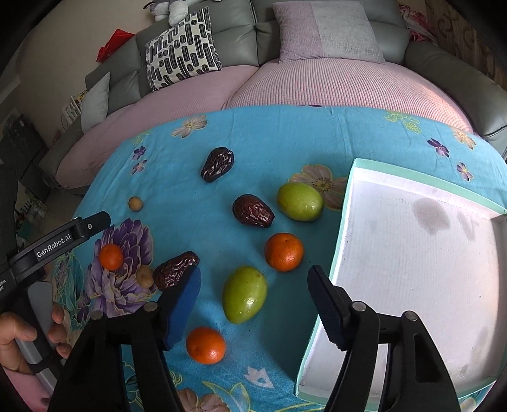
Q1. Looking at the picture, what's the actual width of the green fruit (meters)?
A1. 0.037 m

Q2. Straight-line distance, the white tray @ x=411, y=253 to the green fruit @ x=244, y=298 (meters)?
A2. 0.170 m

